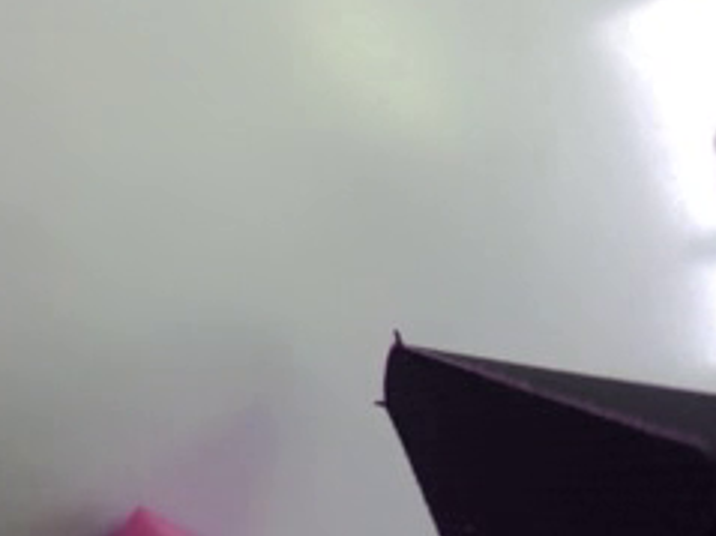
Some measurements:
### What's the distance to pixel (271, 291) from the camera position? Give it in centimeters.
13.5 centimeters.

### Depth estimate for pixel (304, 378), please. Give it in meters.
0.139 meters.

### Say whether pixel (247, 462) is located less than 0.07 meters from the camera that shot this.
No.

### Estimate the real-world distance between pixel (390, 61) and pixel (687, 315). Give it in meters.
0.138 meters.

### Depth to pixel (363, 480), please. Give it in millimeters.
147 millimeters.

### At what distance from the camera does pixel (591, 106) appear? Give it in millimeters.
187 millimeters.

